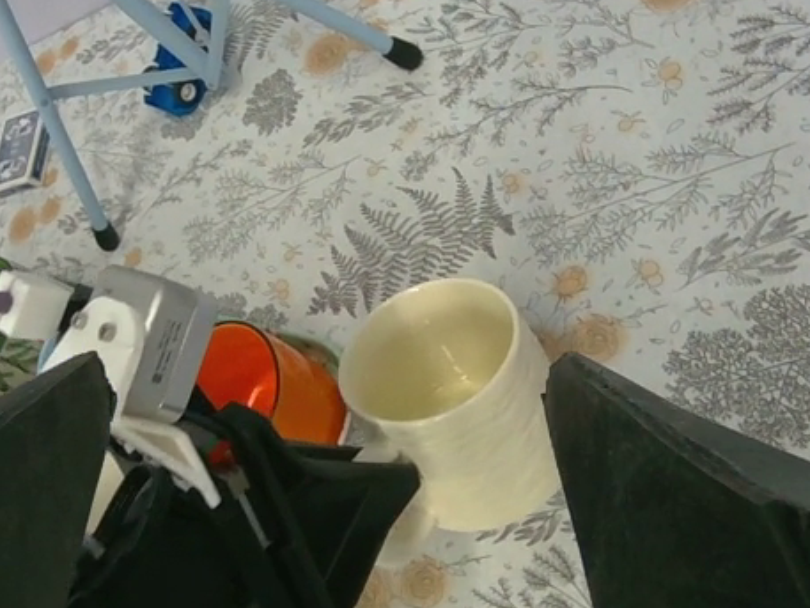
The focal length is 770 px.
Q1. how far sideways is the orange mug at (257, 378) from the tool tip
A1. left 4.8 centimetres

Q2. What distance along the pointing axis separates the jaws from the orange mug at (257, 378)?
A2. roughly 19.8 centimetres

